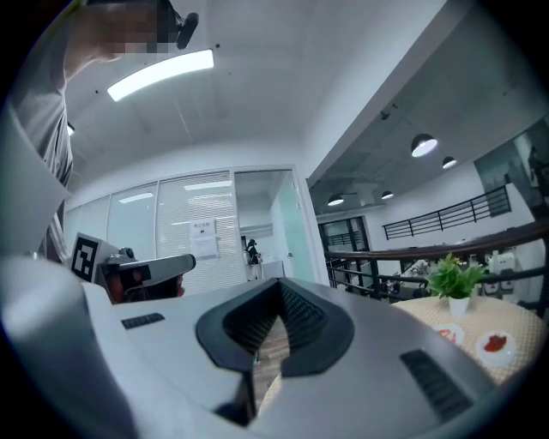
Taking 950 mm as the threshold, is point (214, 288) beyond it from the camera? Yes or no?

yes

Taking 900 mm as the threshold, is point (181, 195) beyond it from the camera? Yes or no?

yes

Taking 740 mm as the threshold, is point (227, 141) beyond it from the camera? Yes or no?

yes

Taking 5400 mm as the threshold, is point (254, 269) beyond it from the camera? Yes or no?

no

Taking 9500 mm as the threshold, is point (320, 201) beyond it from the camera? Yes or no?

no

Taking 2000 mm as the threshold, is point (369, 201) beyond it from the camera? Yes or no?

yes

